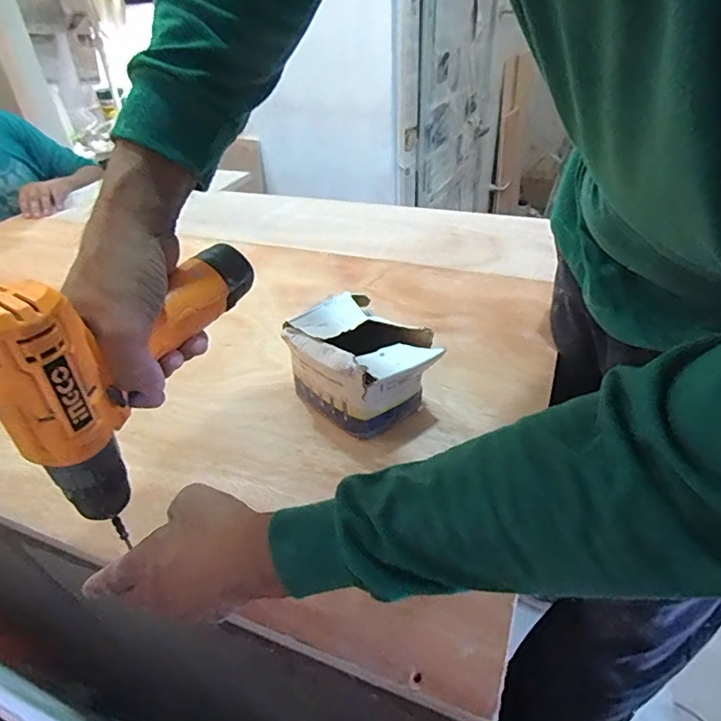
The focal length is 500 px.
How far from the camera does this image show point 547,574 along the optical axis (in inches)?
10.33

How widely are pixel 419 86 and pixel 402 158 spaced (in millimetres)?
226

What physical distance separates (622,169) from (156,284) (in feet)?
1.001

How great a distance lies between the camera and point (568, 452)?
0.921ft

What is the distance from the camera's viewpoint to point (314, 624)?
37.4cm

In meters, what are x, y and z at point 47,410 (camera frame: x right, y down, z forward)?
(-0.189, 0.030, 0.302)

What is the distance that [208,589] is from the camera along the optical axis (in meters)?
0.337

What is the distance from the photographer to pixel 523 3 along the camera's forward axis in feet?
0.884

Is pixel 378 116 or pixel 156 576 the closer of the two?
pixel 156 576

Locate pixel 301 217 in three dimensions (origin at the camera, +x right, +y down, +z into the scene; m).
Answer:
(-0.125, -0.299, 1.048)

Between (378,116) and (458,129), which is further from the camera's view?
(458,129)

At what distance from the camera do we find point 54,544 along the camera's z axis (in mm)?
467

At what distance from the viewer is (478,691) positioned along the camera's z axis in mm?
344

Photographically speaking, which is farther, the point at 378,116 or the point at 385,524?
the point at 378,116

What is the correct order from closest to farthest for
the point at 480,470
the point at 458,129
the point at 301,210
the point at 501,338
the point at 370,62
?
the point at 480,470 < the point at 501,338 < the point at 301,210 < the point at 370,62 < the point at 458,129

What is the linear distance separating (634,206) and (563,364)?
0.327 meters

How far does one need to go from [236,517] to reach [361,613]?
0.126 meters

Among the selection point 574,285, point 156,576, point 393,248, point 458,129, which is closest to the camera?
point 156,576

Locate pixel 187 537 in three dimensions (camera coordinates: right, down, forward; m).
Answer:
(-0.120, 0.123, 0.347)

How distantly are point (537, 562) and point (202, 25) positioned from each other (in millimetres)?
377

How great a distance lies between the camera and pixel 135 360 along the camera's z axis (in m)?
0.327

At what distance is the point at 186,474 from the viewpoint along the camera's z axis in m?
0.513

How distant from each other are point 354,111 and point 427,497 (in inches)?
60.45
